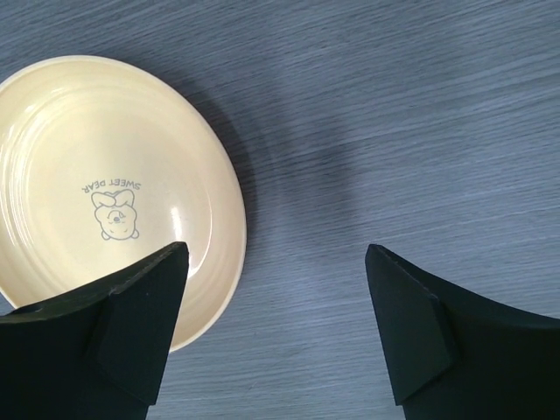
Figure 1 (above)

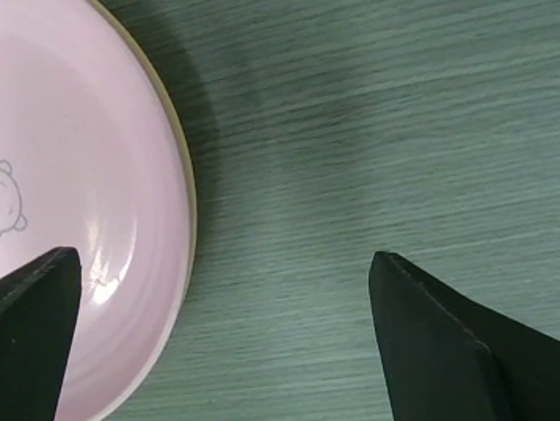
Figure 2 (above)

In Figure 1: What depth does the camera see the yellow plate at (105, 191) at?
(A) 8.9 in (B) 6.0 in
A
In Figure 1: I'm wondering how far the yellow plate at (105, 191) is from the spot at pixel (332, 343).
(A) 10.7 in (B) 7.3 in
B
